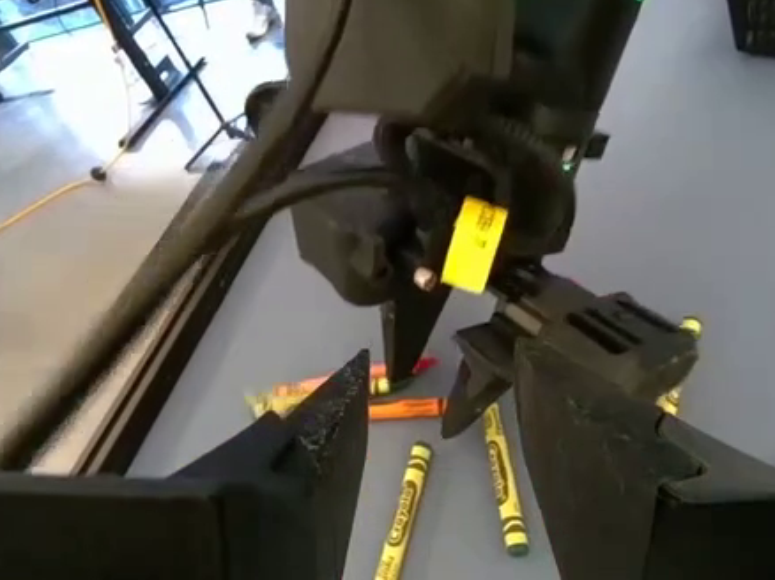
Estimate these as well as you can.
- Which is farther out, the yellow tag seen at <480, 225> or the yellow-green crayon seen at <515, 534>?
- The yellow-green crayon
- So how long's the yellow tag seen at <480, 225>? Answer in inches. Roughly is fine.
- 1 inch
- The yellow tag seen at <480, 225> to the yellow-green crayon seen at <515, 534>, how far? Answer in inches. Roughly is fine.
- 5 inches
